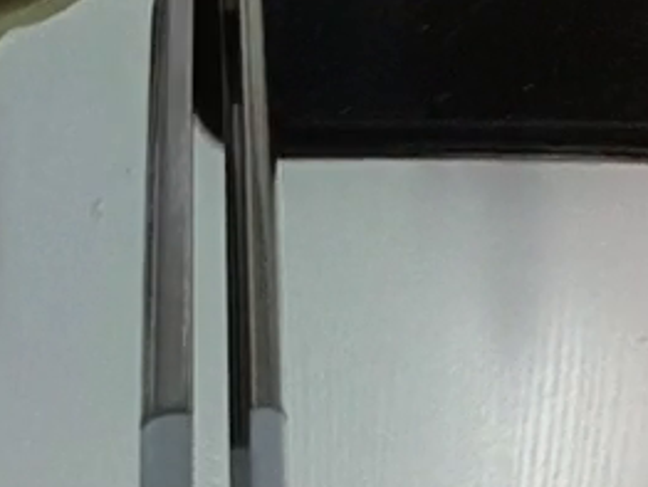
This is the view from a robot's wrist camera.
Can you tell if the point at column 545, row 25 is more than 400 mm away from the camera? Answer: Nope.
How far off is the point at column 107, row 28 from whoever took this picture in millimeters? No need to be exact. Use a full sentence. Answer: The camera is 384 mm from the point at column 107, row 28.
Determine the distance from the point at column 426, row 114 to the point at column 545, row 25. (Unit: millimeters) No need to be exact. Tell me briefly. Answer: Just about 62 mm.
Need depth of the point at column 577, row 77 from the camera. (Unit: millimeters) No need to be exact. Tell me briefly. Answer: Somewhere near 329 mm.
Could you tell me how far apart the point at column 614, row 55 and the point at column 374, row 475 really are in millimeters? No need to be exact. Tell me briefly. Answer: They're about 205 mm apart.
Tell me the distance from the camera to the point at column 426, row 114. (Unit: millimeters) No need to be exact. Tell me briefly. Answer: 346 mm, roughly.
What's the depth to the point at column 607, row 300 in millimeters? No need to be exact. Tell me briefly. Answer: Looks like 333 mm.
